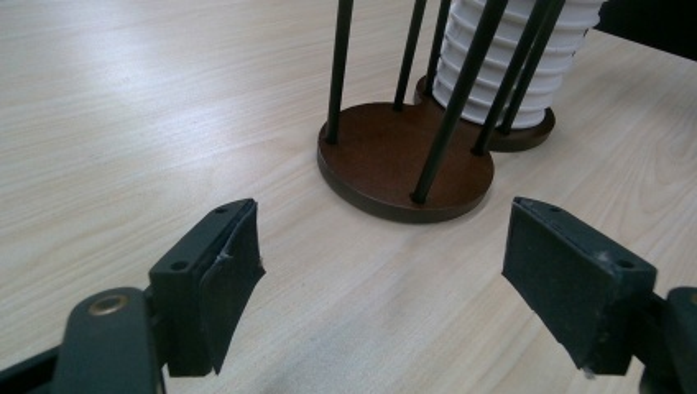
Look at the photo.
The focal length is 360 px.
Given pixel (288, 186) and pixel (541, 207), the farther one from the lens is pixel (288, 186).
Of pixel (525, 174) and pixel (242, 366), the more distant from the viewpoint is pixel (525, 174).
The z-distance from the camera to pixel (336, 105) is 7.6 inches.
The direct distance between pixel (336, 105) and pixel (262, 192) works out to 2.4 inches.
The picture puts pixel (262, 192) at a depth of 7.6 inches.
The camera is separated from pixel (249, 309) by 5.7 inches.
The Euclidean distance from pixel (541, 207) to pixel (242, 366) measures 4.4 inches.
